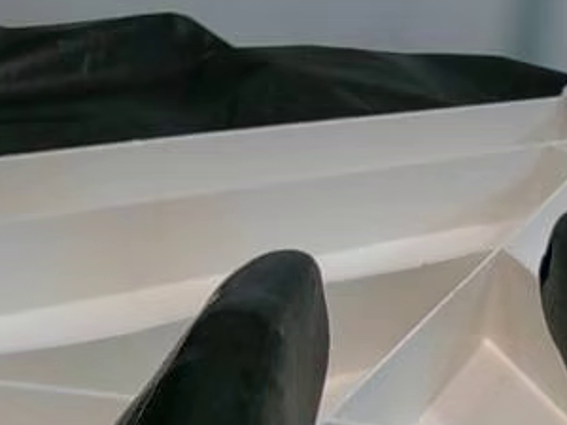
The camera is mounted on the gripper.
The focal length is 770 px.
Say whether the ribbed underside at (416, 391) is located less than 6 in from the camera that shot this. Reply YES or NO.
NO
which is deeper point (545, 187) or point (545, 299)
point (545, 187)
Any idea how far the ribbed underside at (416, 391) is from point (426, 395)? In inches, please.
0.2
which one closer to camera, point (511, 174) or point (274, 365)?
point (274, 365)
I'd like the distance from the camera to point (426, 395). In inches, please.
9.0
